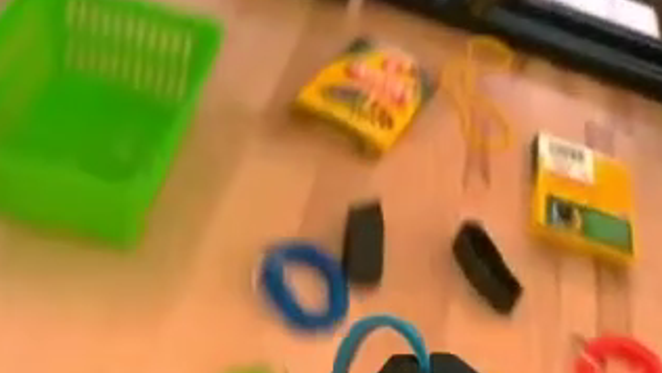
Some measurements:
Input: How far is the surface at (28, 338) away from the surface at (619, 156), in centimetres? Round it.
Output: 44 centimetres.
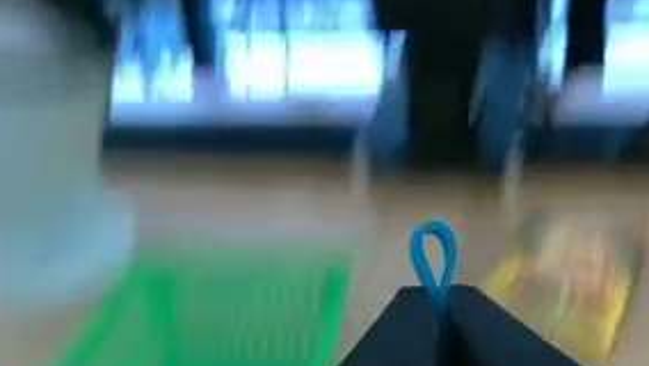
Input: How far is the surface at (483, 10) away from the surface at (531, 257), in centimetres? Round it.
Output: 16 centimetres.
